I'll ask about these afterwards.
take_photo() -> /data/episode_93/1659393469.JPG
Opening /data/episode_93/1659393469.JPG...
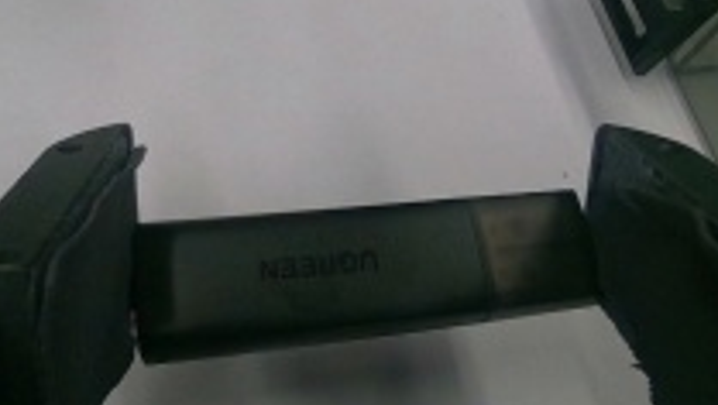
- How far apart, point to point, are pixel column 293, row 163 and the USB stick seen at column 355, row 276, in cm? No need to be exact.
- 5 cm.
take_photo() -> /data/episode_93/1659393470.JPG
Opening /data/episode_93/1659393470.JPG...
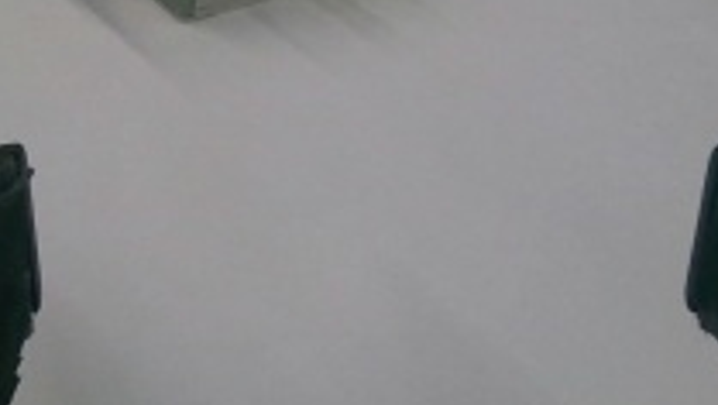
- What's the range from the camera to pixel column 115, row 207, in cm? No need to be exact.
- 17 cm.
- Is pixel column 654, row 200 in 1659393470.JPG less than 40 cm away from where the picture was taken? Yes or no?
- Yes.
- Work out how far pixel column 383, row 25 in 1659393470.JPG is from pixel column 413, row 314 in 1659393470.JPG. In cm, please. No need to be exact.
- 12 cm.
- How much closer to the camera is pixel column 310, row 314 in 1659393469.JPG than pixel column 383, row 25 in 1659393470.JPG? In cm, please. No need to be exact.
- 18 cm.
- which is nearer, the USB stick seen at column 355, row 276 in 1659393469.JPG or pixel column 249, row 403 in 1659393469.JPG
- The USB stick seen at column 355, row 276 in 1659393469.JPG.
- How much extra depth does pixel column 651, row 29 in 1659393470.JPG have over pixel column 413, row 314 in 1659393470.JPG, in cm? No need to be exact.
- 15 cm.
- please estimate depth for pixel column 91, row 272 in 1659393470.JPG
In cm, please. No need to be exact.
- 16 cm.
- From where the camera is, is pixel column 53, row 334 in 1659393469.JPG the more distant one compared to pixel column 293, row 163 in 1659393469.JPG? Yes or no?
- No.
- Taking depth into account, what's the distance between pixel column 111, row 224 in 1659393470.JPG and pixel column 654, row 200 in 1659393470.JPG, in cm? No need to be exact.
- 16 cm.
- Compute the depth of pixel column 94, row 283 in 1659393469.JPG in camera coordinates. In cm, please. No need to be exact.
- 7 cm.
